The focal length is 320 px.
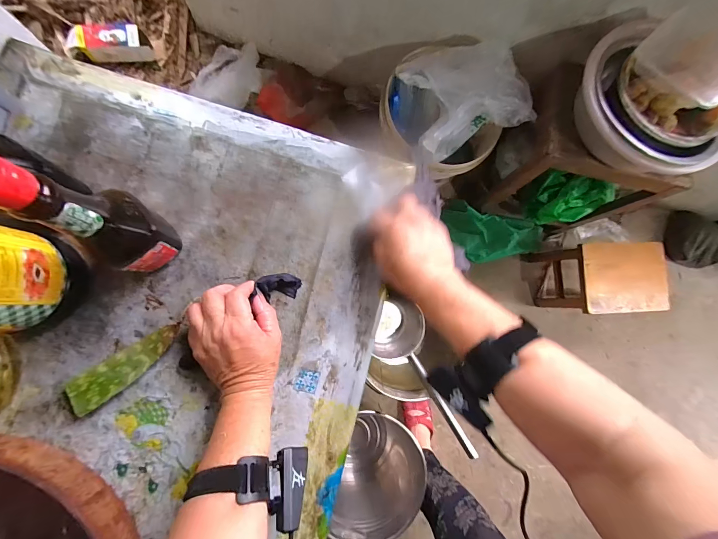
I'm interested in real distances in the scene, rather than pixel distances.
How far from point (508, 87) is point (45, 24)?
1495 mm

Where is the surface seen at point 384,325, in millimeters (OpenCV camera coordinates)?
(68, 154, 875)

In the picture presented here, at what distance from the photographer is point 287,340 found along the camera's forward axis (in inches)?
15.57

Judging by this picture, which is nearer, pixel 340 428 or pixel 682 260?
pixel 340 428

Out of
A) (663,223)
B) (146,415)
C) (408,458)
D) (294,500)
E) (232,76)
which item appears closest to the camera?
(294,500)

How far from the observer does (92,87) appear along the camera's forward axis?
412 mm

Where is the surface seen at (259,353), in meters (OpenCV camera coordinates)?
(-0.108, 0.091, 0.342)

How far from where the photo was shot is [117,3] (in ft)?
3.628

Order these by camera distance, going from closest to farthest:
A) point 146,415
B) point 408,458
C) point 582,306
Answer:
point 146,415
point 408,458
point 582,306

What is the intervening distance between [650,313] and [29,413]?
186.5 centimetres

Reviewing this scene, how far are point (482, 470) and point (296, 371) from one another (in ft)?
3.372

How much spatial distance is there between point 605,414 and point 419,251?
20.5cm

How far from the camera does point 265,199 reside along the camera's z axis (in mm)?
414

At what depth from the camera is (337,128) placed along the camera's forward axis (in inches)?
48.12

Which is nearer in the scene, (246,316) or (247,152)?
(246,316)

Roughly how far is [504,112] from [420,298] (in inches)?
25.38

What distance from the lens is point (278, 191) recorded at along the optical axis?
1.363ft

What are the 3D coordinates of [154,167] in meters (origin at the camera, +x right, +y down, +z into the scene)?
(-0.266, -0.133, 0.408)

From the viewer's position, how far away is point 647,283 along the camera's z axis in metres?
0.953

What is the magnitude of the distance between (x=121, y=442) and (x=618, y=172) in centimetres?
102.8

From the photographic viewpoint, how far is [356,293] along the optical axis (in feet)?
1.365

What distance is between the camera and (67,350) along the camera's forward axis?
37.2cm

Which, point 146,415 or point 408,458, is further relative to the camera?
point 408,458
